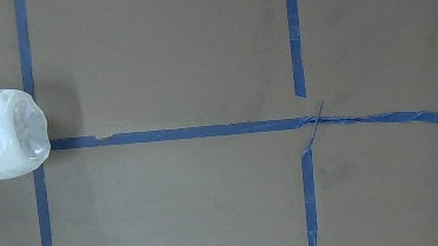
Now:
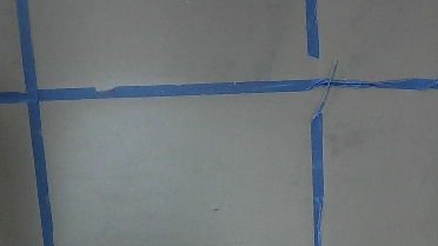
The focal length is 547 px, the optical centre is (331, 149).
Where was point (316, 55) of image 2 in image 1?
[303, 95]
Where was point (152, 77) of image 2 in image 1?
[149, 123]
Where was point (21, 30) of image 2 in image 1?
[25, 85]
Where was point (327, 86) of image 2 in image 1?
[315, 123]
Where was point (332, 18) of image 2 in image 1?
[316, 59]
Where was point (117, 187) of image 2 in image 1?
[117, 231]
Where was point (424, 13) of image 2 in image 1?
[402, 50]
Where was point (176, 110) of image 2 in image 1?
[172, 153]
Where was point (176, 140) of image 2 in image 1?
[173, 182]
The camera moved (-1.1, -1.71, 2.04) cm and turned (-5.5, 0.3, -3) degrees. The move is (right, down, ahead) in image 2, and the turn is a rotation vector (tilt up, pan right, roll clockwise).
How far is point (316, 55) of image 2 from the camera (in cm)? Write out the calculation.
In image 1: (303, 95)
Lens distortion: small
With the camera's turn undone = (303, 95) rotated by (5.5, -0.3, 3) degrees = (304, 40)
Parallax in y = 40 - 55 = -15 px
Pixels from centre = 40 - 149 = -109 px
Depth = (focal length × move down - pixels from centre × move ahead) / parallax = (547 × (-1.71) - (-109) × 2.04) / (-15) = (-935.37 - (-222.36)) / (-15) = -713.01 / (-15) = 47.5 cm
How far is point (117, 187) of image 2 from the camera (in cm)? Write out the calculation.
In image 1: (117, 231)
Lens distortion: small
With the camera's turn undone = (117, 231) rotated by (5.5, -0.3, 3) degrees = (113, 167)
Parallax in y = 167 - 187 = -20 px
Pixels from centre = 167 - 149 = 18 px
Depth = (focal length × move down - pixels from centre × move ahead) / parallax = (547 × (-1.71) - 18 × 2.04) / (-20) = (-935.37 - 36.72) / (-20) = -972.09 / (-20) = 48.6 cm
